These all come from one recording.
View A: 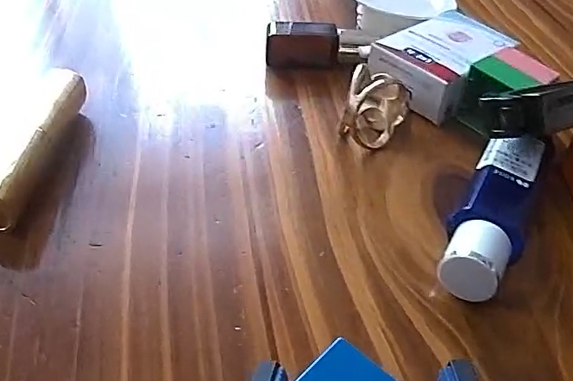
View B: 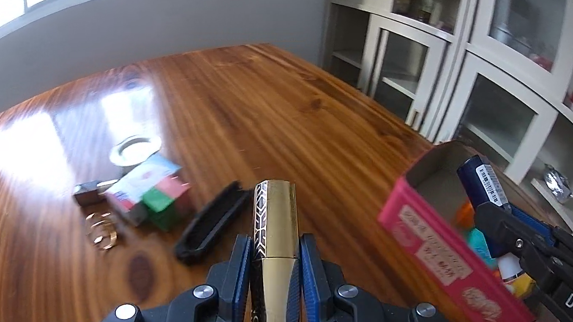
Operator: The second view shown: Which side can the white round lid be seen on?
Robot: left
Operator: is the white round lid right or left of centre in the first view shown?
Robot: right
